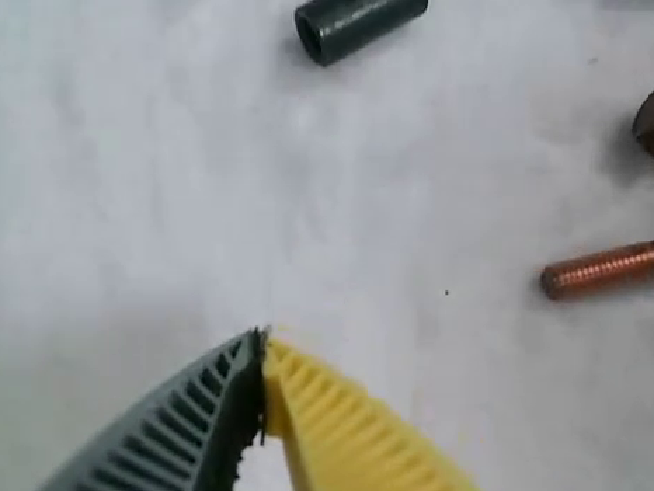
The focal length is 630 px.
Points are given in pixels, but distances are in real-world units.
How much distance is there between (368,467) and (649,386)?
0.099 m

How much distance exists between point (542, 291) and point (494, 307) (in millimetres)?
13

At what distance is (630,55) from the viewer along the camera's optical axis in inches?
7.26

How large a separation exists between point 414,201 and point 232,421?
0.085 meters

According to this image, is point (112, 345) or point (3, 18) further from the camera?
point (3, 18)

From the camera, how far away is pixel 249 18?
18.4cm

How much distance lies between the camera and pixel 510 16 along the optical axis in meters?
0.187

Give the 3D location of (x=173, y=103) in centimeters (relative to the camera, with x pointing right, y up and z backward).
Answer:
(-4.3, 4.0, -17.6)

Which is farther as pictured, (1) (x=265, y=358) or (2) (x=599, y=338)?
(2) (x=599, y=338)

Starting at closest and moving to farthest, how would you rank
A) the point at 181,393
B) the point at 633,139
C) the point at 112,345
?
the point at 181,393
the point at 112,345
the point at 633,139

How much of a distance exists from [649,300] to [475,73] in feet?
0.250

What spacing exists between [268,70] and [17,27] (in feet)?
0.243

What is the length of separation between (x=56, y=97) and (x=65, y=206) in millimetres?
33

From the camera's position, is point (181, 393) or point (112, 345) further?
point (112, 345)

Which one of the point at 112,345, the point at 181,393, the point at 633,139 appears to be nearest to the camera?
the point at 181,393

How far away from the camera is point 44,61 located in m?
0.178

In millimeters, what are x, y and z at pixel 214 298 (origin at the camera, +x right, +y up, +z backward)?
(-29, -14, -162)

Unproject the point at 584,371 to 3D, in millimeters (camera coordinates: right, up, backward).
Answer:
(64, -31, -161)

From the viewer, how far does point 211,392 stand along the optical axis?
0.113m

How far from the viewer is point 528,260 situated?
0.550ft

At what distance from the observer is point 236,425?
0.111 m

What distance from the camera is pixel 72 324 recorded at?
6.22 inches

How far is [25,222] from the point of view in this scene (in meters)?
0.165
